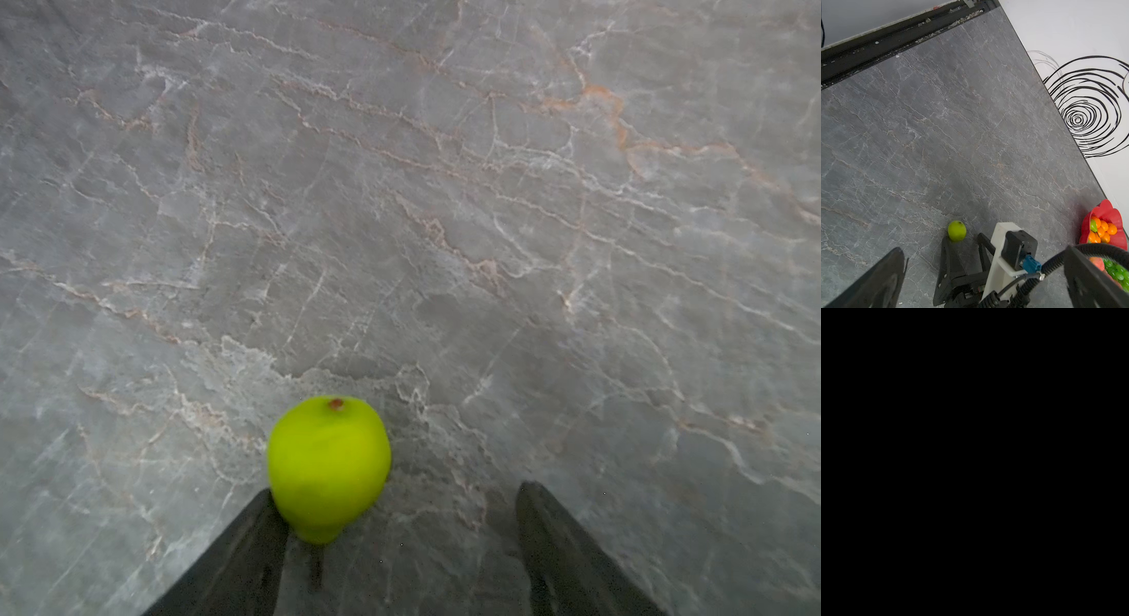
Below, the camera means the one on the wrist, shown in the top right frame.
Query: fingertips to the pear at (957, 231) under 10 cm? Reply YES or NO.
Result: NO.
